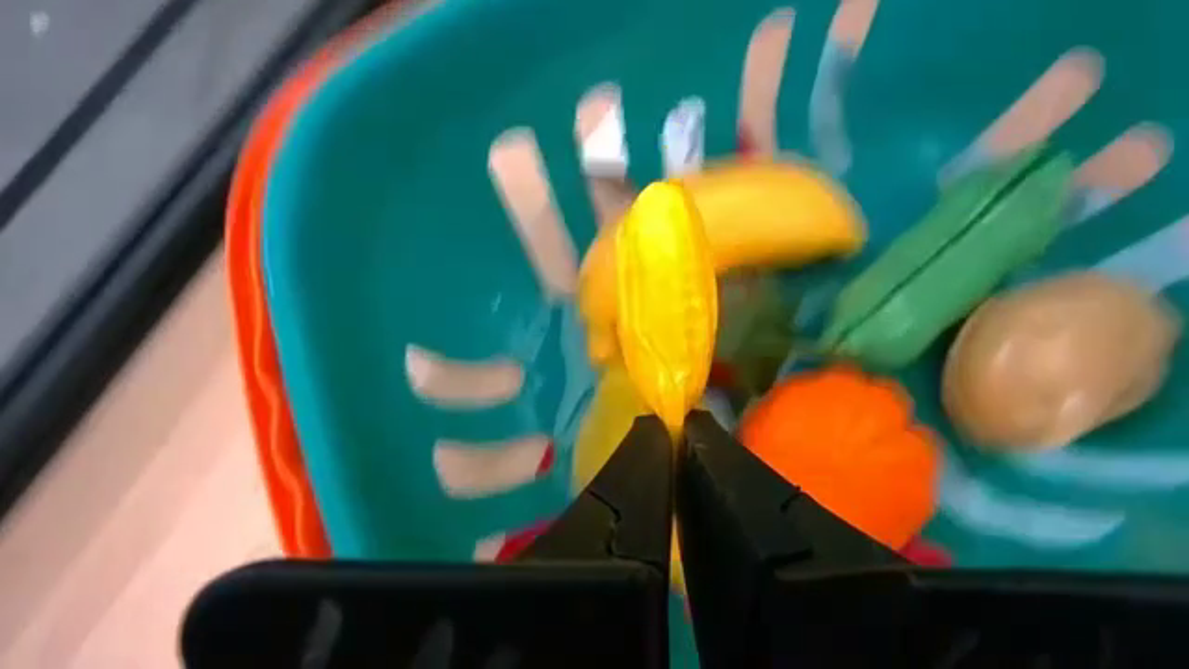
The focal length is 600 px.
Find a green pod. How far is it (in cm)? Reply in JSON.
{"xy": [948, 251], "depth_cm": 17.5}
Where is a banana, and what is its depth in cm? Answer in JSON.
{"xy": [771, 210], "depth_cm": 17.4}
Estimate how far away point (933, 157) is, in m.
0.198
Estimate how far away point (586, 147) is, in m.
0.172
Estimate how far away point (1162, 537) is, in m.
0.156
